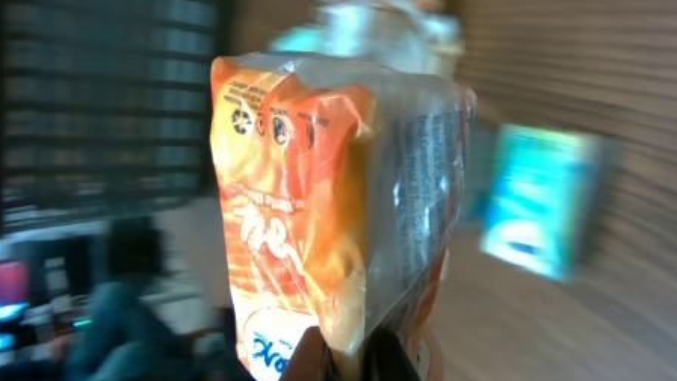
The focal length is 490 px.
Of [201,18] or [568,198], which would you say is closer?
[568,198]

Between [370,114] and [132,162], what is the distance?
596mm

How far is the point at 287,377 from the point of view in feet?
0.240

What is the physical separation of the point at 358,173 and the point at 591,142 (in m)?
0.192

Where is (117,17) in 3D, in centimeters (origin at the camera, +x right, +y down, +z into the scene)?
(-24.6, -19.4, 55.3)

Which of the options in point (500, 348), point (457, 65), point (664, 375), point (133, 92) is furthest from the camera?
point (133, 92)

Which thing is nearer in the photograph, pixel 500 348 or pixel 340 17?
pixel 500 348

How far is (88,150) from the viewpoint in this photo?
1.908 feet

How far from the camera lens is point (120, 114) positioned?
590 mm

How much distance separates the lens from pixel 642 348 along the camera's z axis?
0.229 meters

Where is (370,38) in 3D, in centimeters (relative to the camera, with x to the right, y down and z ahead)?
(2.4, -11.1, 35.4)

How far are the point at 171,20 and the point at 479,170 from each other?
1.512 ft

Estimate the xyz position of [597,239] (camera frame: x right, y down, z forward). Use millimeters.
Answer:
(134, 25, 247)

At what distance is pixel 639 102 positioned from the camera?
0.745ft

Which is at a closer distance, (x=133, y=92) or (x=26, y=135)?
(x=26, y=135)

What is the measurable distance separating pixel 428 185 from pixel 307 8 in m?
0.446

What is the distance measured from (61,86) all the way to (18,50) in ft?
0.168

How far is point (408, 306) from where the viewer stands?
9.4 centimetres

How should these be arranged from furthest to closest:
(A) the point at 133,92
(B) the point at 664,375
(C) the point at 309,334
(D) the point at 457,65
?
1. (A) the point at 133,92
2. (D) the point at 457,65
3. (B) the point at 664,375
4. (C) the point at 309,334

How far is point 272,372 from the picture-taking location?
4.05 inches

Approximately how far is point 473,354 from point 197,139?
472 millimetres

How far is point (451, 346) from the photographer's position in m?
0.335

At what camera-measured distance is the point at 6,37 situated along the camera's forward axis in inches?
19.63
